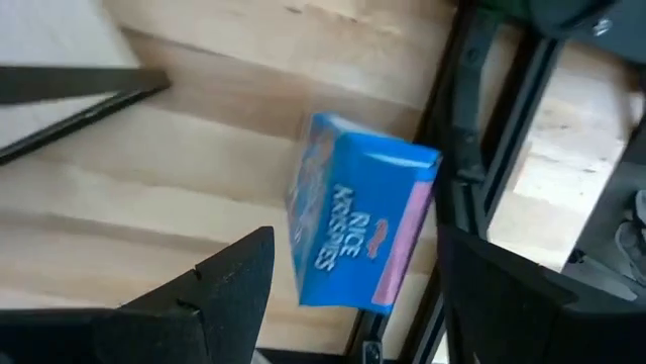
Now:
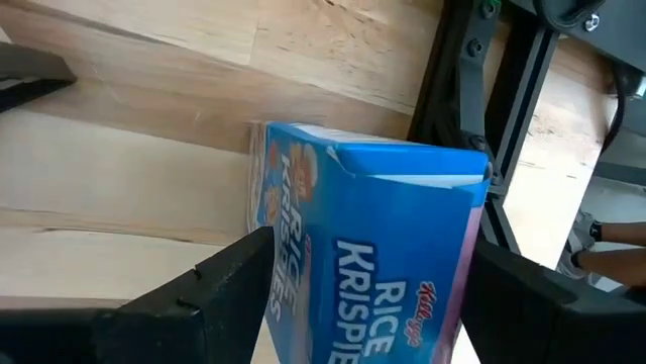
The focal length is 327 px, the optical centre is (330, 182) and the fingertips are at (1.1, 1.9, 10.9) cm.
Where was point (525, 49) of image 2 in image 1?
[530, 53]
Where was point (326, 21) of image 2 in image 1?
[350, 36]
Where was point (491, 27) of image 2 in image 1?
[489, 37]
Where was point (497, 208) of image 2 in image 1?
[474, 193]
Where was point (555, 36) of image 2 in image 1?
[561, 42]
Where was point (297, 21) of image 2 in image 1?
[327, 37]
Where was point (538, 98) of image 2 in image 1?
[542, 98]
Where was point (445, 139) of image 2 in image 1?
[441, 132]
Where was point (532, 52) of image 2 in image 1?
[536, 56]
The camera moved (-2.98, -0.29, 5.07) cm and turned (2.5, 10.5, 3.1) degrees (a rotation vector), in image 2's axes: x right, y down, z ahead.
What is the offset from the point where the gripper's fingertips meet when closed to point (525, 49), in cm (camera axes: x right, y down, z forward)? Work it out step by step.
Same point in image 1: (530, 53)
Lens distortion: small
Corrected for the turn = (530, 53) rotated by (-2.5, -10.5, -3.1) degrees = (447, 71)
Disparity in x = 447 - 525 = -78 px
Pixels from centre = 447 - 330 = 117 px
Depth = (focal length * move right - pixels from centre * move ahead) / disparity = (327 * (-2.98) - 117 * 5.07) / (-78) = (-974.46 - 593.19) / (-78) = -1567.65 / (-78) = 20.1 cm
Right of the camera: about 12.1 cm
Down from the camera: about -8.3 cm
From the fingertips = (right, down, depth) - fingertips = (12.1, -8.3, 20.1) - (1.1, 1.9, 10.9) = (11.0, -10.2, 9.2) cm
Between the fingers? no
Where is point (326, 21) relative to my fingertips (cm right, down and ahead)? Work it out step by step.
Same point in image 1: (350, 36)
Lens distortion: small
Corrected for the turn = (350, 36) rotated by (-2.5, -10.5, -3.1) degrees = (283, 53)
Disparity in x = 283 - 326 = -43 px
Pixels from centre = 283 - 330 = -47 px
Depth = (focal length * move right - pixels from centre * move ahead) / disparity = (327 * (-2.98) - (-47) * 5.07) / (-43) = (-974.46 - (-238.29)) / (-43) = -736.17 / (-43) = 17.1 cm
Right of the camera = (x - centre x) * depth / focal length = (326 - 330) * 17.1 / 327 = -0.2 cm
Down from the camera = (y - centre y) * depth / focal length = (21 - 182) * 17.1 / 327 = -8.4 cm
From the fingertips = (right, down, depth) - fingertips = (-0.2, -8.4, 17.1) - (1.1, 1.9, 10.9) = (-1.3, -10.3, 6.2) cm
Between the fingers? no
